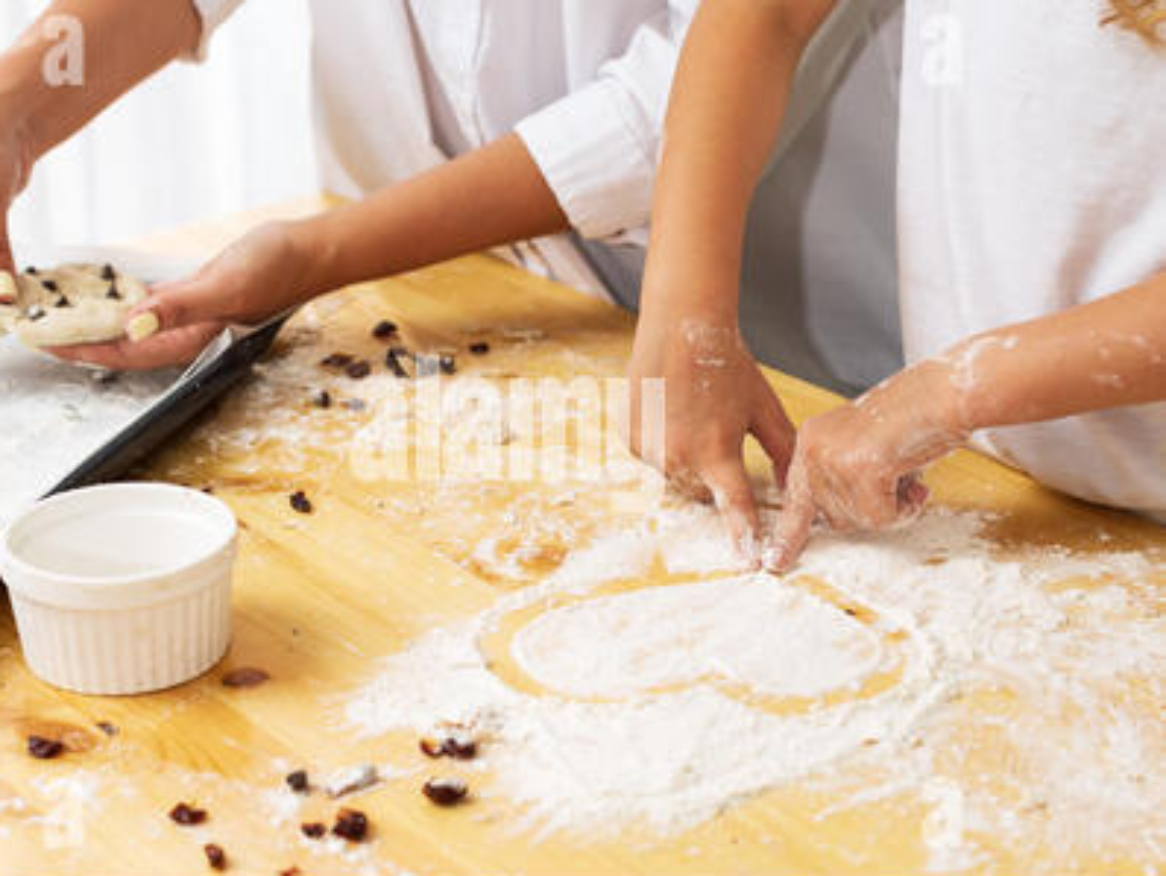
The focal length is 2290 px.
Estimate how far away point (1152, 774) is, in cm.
83.8
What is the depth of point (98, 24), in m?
1.168
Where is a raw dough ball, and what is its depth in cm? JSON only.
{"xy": [62, 306], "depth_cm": 108.8}
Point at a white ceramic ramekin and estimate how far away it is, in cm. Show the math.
Location: (121, 587)
Opposite edges: (13, 599), (229, 572)
Size in the image = √((229 - 13)² + (599 - 572)²) = 218 px
Actual size ≈ 8.3 cm
Depth = focal length · actual size / size in the image = 2290 · 8.3 / 218 = 87.2 cm
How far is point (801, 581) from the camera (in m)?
0.950
